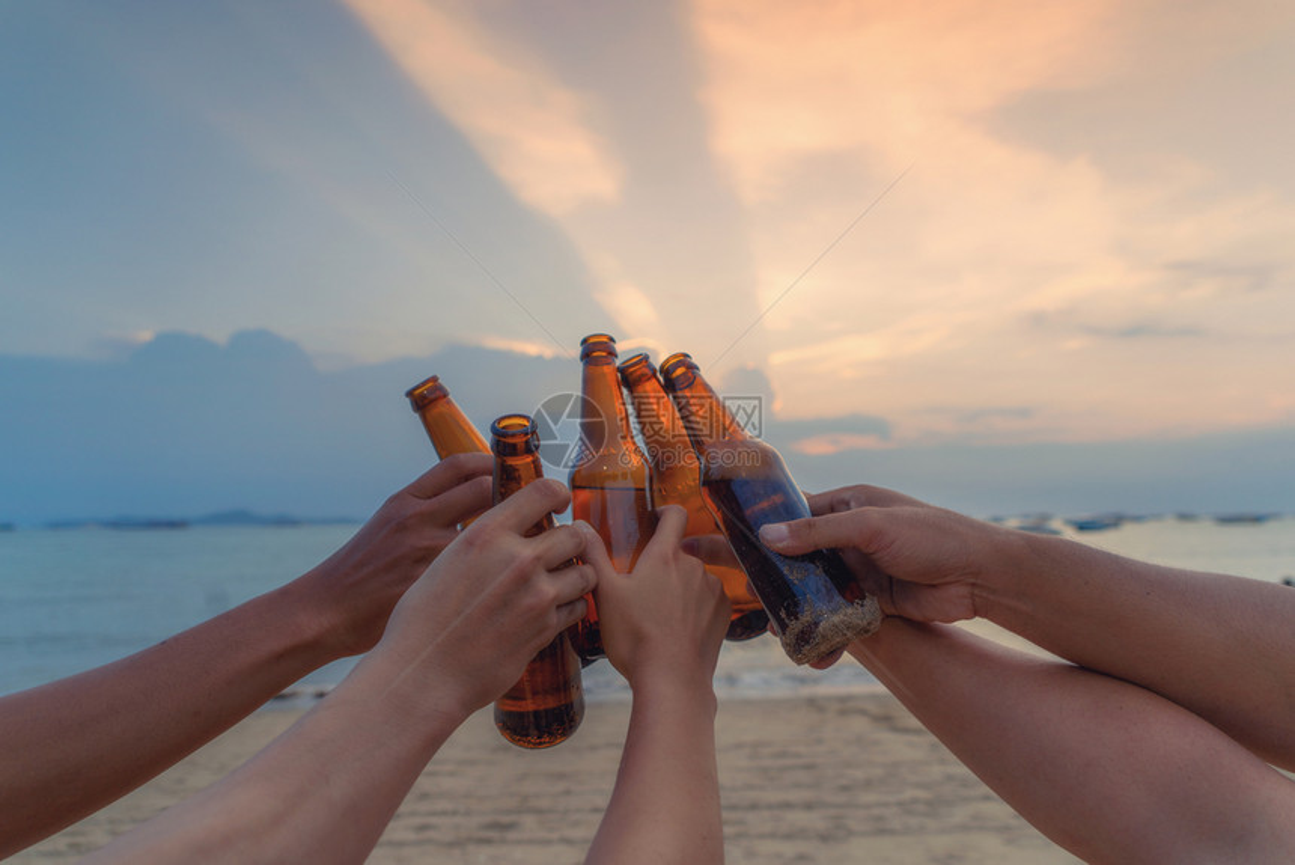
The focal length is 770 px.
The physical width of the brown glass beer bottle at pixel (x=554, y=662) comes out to 2.8 inches.
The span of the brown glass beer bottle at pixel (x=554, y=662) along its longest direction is 8.7 inches.
